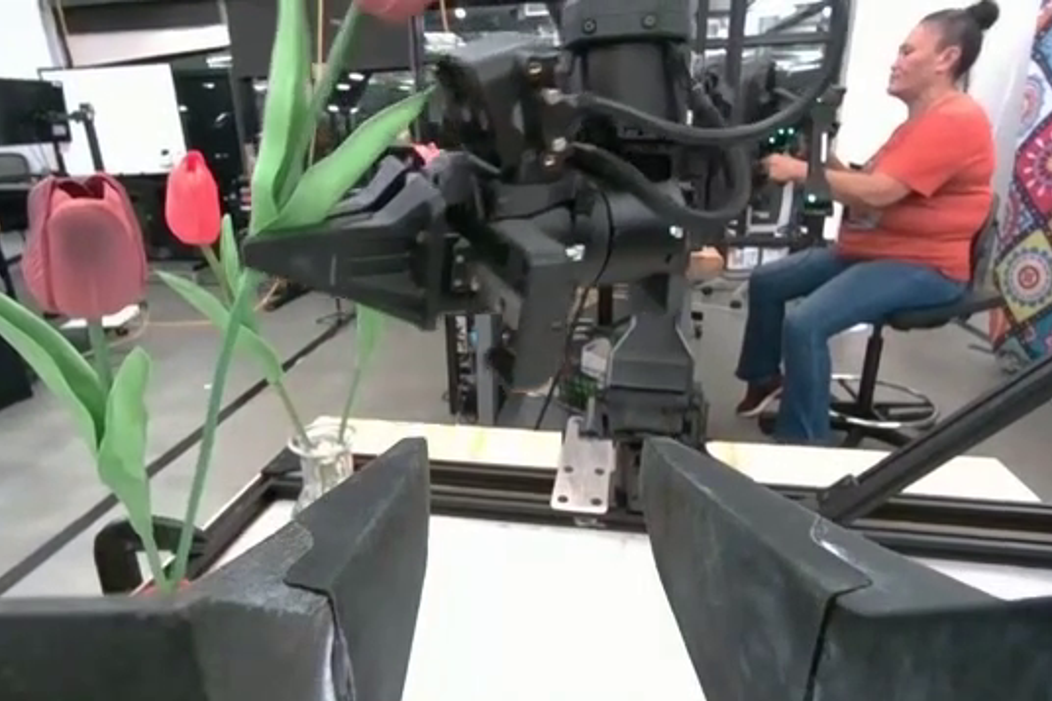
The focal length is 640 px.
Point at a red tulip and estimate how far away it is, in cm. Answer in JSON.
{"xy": [85, 266], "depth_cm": 18.3}
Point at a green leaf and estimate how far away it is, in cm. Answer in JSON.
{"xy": [53, 360], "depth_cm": 22.1}
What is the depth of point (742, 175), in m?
0.309
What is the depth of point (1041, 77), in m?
2.555
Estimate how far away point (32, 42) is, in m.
4.719
